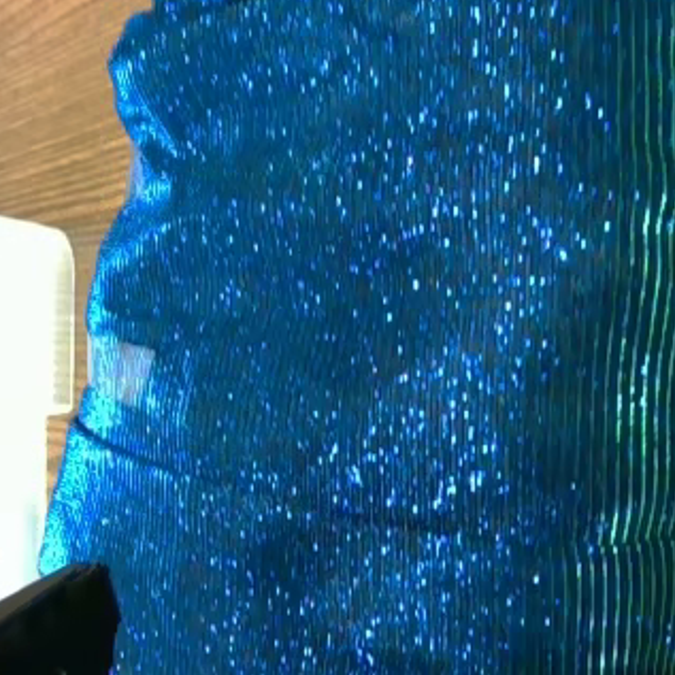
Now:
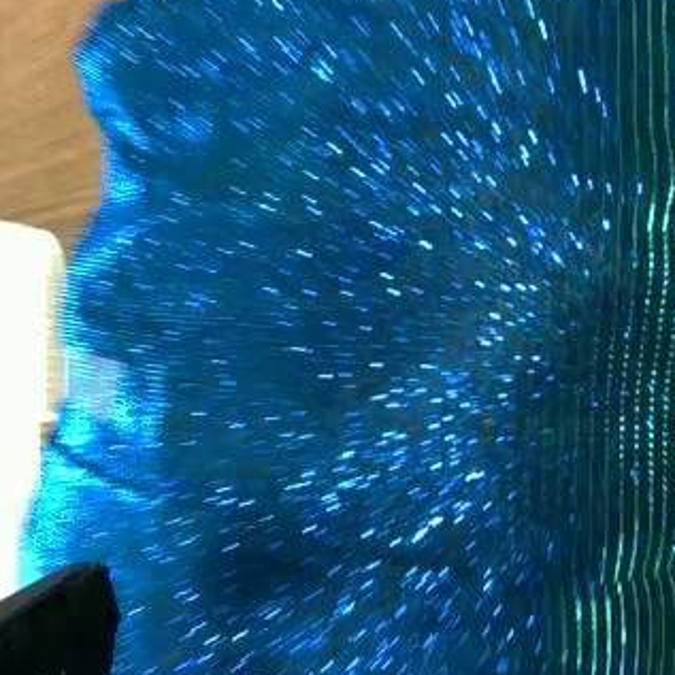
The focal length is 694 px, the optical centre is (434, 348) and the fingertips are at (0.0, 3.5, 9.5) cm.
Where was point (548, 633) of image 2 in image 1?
[551, 590]
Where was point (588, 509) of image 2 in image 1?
[588, 479]
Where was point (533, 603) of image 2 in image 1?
[538, 563]
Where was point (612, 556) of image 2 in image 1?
[609, 521]
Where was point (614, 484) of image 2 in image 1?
[611, 456]
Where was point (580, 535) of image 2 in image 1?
[580, 501]
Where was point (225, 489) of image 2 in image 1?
[251, 465]
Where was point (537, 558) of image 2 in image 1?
[542, 522]
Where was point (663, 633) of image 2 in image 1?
[653, 591]
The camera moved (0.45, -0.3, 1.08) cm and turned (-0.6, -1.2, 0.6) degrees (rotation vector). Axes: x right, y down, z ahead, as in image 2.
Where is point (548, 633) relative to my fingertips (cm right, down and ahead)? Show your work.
Match in image 1: (551, 590)
Lens distortion: small
Corrected for the turn = (551, 590) rotated by (0.6, 1.2, -0.6) degrees = (568, 581)
Disparity in y = 581 - 633 = -52 px
Pixels from centre = 581 - 348 = 233 px
Depth = (focal length * move down - pixels from centre * move ahead) / disparity = (694 * (-0.3) - 233 * 1.08) / (-52) = (-208.2 - 251.64) / (-52) = -459.84 / (-52) = 8.8 cm
Right of the camera = (x - centre x) * depth / focal length = (548 - 434) * 8.8 / 694 = 1.4 cm
Down from the camera = (y - centre y) * depth / focal length = (633 - 348) * 8.8 / 694 = 3.6 cm
Offset = (right, down, depth) - fingertips = (1.4, 3.6, 8.8) - (0.0, 3.5, 9.5) = (1.4, 0.1, -0.7) cm
Would the fingertips close on that exact spot? yes
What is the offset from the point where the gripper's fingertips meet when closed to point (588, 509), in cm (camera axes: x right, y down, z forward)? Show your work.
Match in image 1: (588, 479)
Lens distortion: small
Corrected for the turn = (588, 479) rotated by (0.6, 1.2, -0.6) degrees = (604, 470)
Disparity in y = 470 - 509 = -39 px
Pixels from centre = 470 - 348 = 122 px
Depth = (focal length * move down - pixels from centre * move ahead) / disparity = (694 * (-0.3) - 122 * 1.08) / (-39) = (-208.2 - 131.76) / (-39) = -339.96 / (-39) = 8.7 cm
Right of the camera = (x - centre x) * depth / focal length = (588 - 434) * 8.7 / 694 = 1.9 cm
Down from the camera = (y - centre y) * depth / focal length = (509 - 348) * 8.7 / 694 = 2.0 cm
Offset = (right, down, depth) - fingertips = (1.9, 2.0, 8.7) - (0.0, 3.5, 9.5) = (1.9, -1.5, -0.8) cm
Would the fingertips close on that exact spot? maybe
